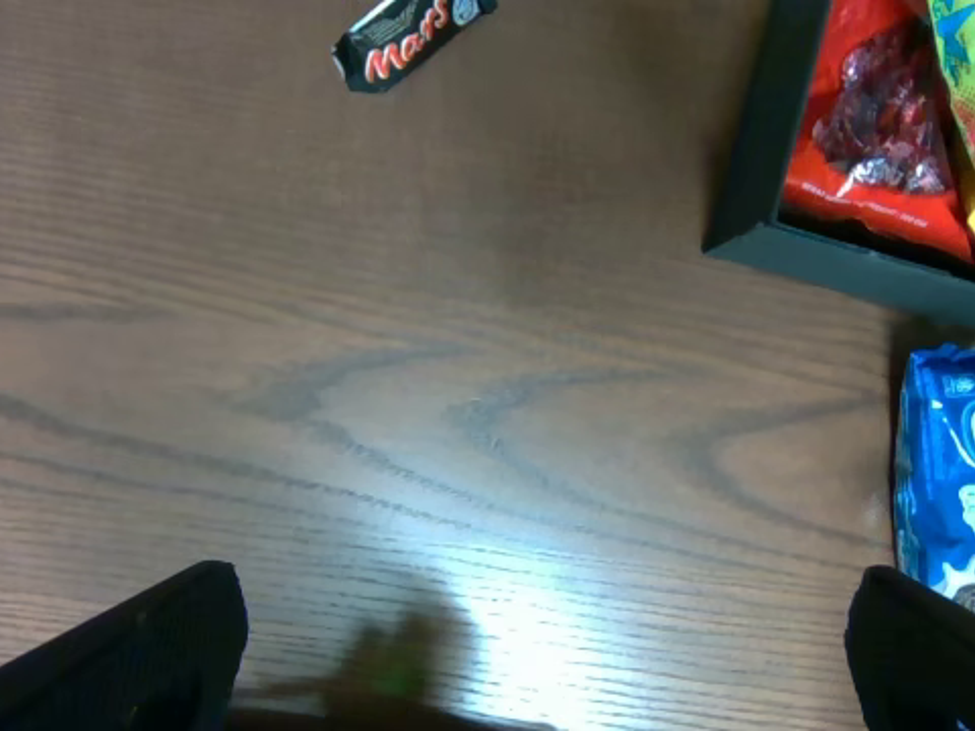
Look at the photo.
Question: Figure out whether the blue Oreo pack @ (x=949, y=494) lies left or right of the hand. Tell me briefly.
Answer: Easy: right.

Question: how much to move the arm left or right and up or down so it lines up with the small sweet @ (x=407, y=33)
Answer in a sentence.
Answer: That's 2.4 inches to the left and 3.0 inches up.

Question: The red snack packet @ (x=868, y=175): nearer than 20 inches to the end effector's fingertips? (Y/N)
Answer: Y

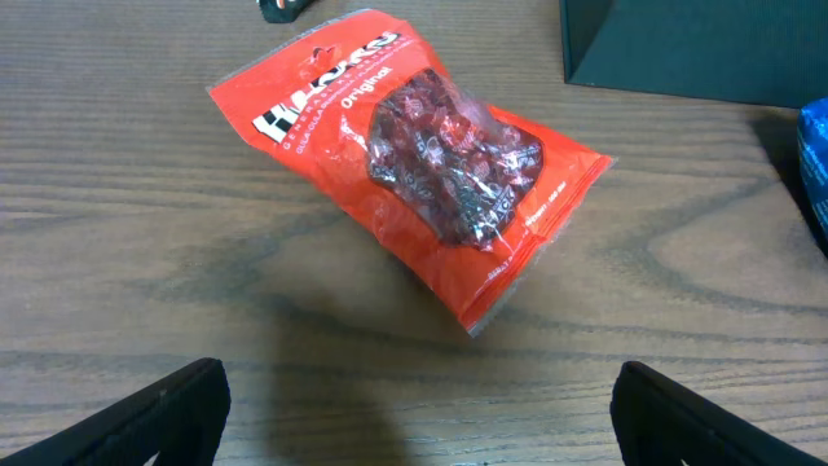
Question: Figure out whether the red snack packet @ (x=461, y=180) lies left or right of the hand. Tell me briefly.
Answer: Easy: right.

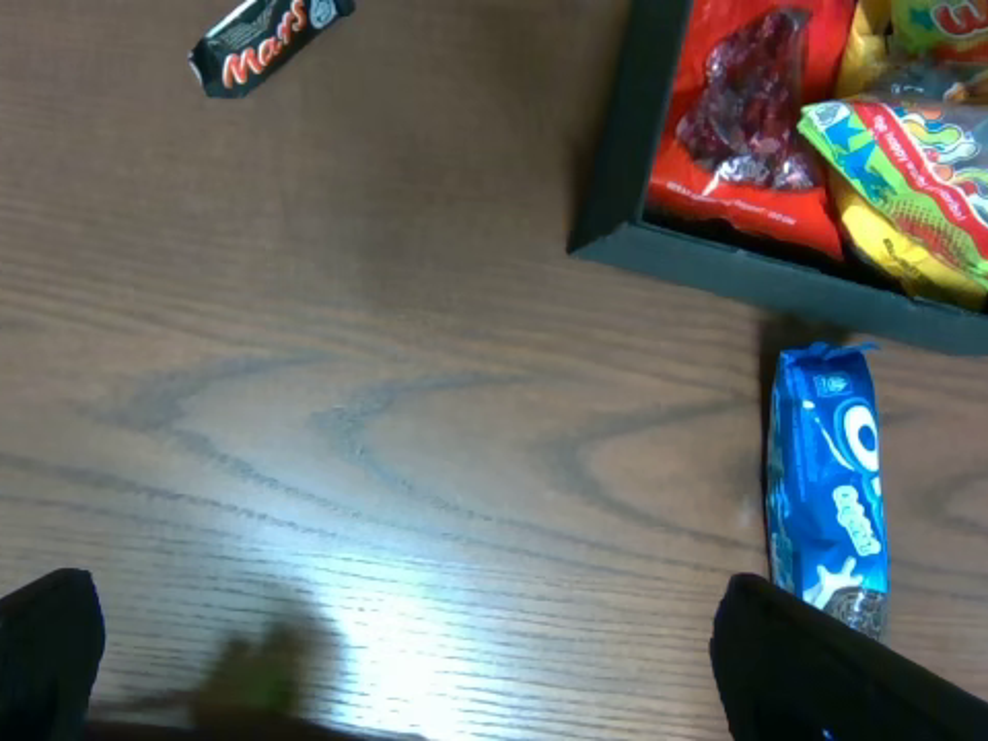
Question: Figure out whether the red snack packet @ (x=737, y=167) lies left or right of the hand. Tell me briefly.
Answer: Easy: right.

